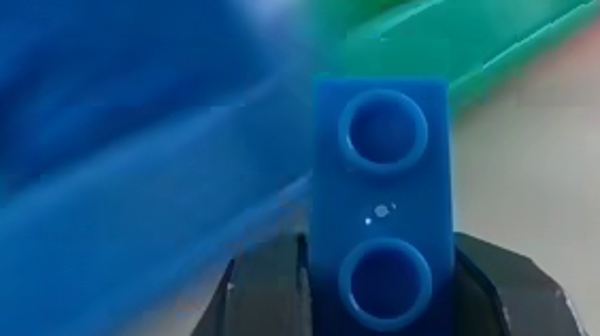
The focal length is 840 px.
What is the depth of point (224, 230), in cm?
14.9
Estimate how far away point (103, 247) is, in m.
0.140
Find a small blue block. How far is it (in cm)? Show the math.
Location: (381, 224)
Edges: (309, 222), (452, 222)
Apparent size = 452 - 309 = 143 px
Physical size ≈ 1.5 cm
Depth = focal length · physical size / apparent size = 840 · 1.5 / 143 = 8.8 cm
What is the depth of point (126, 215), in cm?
14.2
